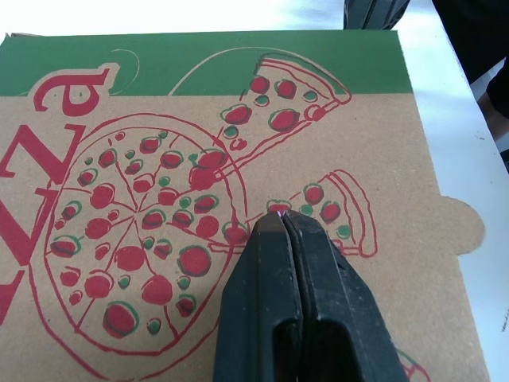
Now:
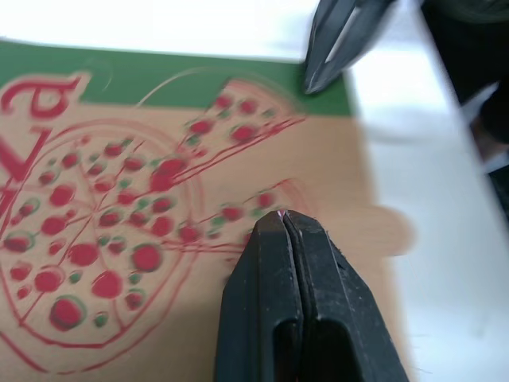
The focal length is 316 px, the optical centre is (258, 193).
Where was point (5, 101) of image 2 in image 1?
[37, 99]
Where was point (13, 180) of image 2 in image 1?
[52, 181]
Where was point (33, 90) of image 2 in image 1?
[63, 86]
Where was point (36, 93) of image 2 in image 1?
[66, 89]
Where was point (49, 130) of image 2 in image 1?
[83, 127]
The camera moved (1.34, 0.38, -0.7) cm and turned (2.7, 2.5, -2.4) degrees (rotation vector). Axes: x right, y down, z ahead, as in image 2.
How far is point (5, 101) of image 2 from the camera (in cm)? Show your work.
Match in image 1: (37, 99)
Lens distortion: too large to triangulate
Estimated depth ≈ 13.3 cm
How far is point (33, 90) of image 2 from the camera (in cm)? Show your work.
Match in image 1: (63, 86)
Lens distortion: too large to triangulate
Estimated depth ≈ 13.8 cm
